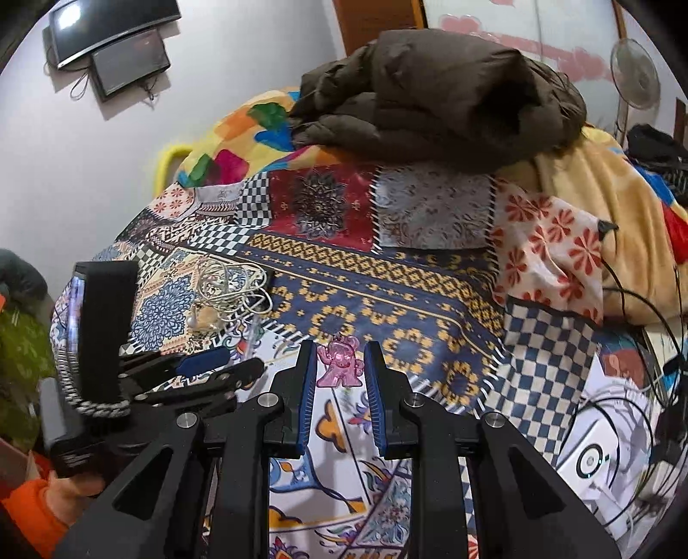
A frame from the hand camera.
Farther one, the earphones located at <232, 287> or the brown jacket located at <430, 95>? The earphones is farther.
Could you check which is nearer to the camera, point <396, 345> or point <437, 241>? The closer one is point <396, 345>.
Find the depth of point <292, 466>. Roughly 6.3 inches from the viewpoint.
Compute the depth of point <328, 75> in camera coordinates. It's 12.0 inches away.
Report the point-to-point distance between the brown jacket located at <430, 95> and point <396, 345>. That's roughly 8.6 inches.
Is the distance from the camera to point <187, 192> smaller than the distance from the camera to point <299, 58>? yes
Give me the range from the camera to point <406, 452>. Depth: 2.5 inches.
